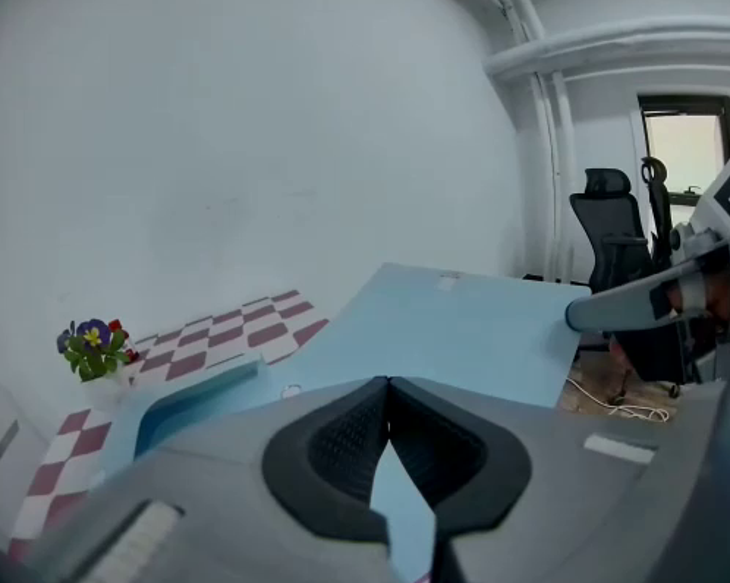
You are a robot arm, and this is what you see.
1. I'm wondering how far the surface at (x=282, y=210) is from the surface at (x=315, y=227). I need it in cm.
12.8
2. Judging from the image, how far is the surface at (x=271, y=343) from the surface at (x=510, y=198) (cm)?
192.9
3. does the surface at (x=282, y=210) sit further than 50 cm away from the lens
yes
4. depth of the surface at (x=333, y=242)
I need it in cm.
78.3
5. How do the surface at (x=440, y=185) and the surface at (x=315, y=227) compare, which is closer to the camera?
surface at (x=315, y=227)
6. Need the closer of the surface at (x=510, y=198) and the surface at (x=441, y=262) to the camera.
surface at (x=441, y=262)
